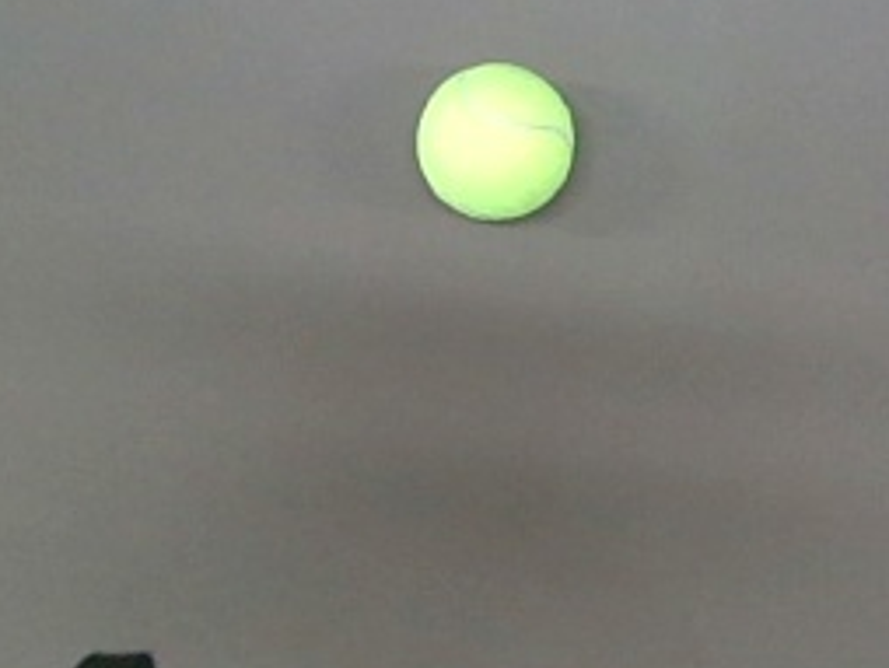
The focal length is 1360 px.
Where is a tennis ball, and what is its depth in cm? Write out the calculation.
Position in the image: (498, 141)
Edge pixels: (414, 143), (575, 143)
Size in the image = 575 - 414 = 161 px
True size: about 6.7 cm
Distance from the camera = focal length * true size / size in the image = 1360 * 6.7 / 161 = 56.6 cm
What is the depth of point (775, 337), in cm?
62.3
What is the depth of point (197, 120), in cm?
60.8
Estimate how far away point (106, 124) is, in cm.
60.7
